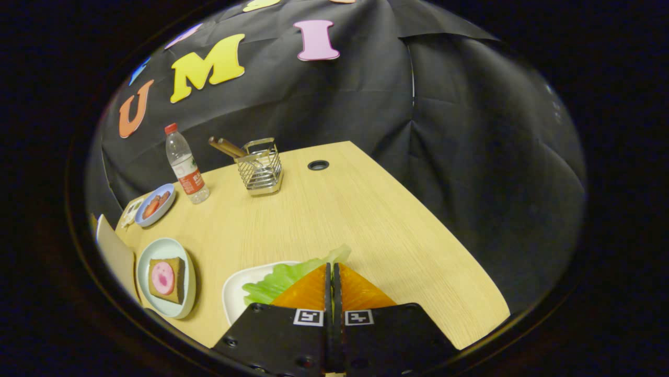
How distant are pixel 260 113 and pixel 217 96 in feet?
0.726

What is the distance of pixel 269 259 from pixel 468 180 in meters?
0.692

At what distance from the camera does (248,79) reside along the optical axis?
0.417 m

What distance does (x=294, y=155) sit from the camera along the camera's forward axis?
485 mm

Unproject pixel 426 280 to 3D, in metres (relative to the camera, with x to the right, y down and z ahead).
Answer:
(0.107, 0.125, 0.158)

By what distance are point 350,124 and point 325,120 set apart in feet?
0.372

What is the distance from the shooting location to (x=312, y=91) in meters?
0.542

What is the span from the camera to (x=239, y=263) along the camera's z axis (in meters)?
0.187

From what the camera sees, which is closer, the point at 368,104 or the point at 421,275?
the point at 421,275

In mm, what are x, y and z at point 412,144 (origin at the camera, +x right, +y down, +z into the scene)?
(361, -267, 742)

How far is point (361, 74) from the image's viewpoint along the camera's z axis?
0.528m

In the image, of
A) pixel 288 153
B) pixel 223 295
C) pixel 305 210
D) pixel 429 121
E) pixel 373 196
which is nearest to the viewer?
pixel 223 295

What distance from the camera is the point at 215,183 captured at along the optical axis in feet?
1.241

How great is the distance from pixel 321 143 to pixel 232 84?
0.499 meters

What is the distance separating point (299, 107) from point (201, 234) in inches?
23.31

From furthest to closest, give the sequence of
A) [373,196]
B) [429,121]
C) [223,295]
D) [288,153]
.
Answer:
[429,121] > [288,153] > [373,196] > [223,295]

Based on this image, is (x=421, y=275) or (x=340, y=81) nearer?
(x=421, y=275)

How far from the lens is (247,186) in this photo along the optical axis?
12.27 inches

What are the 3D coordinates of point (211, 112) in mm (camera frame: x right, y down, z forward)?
(-496, -353, 430)

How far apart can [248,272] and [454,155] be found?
2.437 feet

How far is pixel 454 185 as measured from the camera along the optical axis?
581 mm

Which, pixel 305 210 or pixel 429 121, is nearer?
pixel 305 210

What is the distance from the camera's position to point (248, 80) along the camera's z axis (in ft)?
1.375
